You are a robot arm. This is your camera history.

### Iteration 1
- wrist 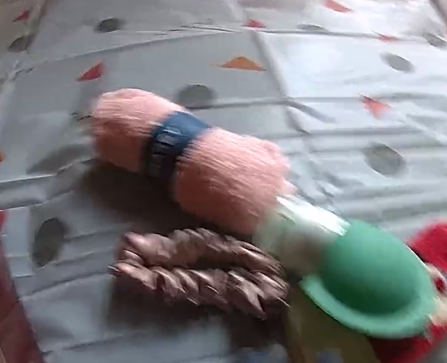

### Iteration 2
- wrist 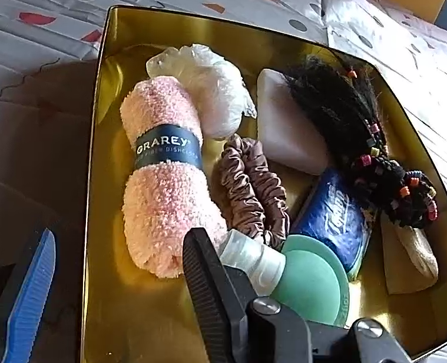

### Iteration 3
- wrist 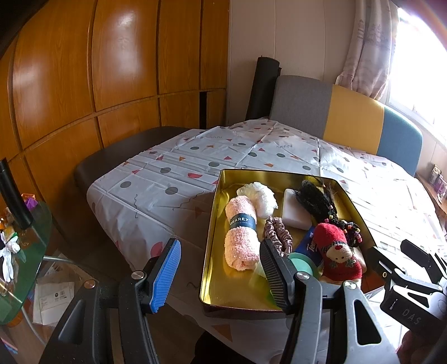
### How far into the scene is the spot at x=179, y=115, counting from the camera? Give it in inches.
40.2 inches

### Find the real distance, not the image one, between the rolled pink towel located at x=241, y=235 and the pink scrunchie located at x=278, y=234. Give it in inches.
3.0 inches

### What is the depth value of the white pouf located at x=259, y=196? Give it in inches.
11.7 inches

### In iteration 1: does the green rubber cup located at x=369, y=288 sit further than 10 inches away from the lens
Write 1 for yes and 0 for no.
0

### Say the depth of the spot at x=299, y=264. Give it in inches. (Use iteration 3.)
7.8 inches

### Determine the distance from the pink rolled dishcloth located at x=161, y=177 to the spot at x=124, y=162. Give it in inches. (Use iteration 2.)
2.2 inches

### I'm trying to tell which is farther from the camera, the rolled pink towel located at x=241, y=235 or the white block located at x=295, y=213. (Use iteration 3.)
the white block

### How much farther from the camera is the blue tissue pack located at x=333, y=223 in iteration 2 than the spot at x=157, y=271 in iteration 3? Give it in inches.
5.9 inches

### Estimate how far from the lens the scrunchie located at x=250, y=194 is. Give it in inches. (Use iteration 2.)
9.2 inches

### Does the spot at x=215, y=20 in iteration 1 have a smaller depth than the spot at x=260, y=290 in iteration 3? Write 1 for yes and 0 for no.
0

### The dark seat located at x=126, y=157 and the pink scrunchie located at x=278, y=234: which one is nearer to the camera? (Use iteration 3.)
the pink scrunchie

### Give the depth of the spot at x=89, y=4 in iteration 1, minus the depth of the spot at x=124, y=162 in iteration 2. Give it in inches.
6.6 inches

